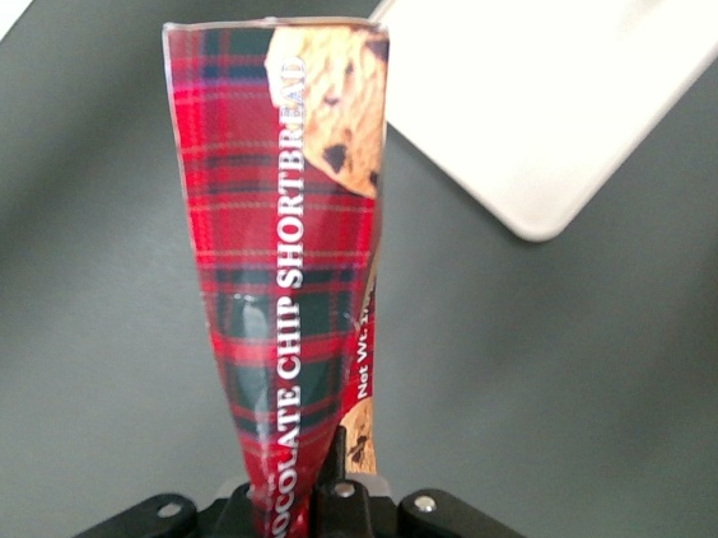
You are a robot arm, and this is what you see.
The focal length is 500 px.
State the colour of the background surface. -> The background surface is grey.
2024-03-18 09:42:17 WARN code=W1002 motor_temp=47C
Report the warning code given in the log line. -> The warning code is W1002.
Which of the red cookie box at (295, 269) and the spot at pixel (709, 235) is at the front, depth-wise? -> The red cookie box at (295, 269).
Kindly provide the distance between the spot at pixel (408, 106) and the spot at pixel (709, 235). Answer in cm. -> 32.4 centimeters.
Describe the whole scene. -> A crumpled tartan package of chocolate chip shortbread stands upright at the black gripper in the foreground. Behind it is a plain grey surface, with a white object with a rounded corner at the upper right.
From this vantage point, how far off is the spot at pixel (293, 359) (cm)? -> 8.6 centimeters.
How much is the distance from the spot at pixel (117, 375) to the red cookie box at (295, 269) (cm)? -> 48.4 centimeters.
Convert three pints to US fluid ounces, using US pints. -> 48 US fluid ounces
